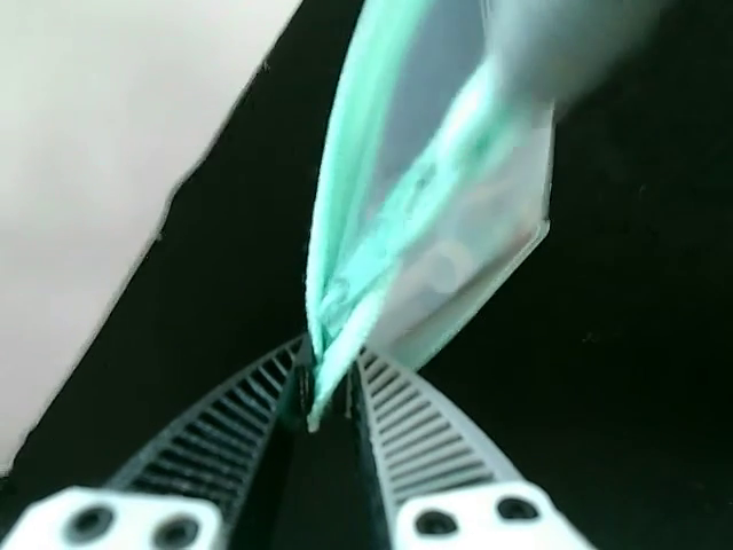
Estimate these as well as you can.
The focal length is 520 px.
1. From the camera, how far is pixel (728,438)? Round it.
approximately 9 in
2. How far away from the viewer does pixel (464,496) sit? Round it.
approximately 3 in
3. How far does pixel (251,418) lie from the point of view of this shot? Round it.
approximately 4 in
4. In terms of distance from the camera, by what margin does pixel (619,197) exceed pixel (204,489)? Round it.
approximately 7 in
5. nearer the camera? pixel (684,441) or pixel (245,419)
pixel (245,419)
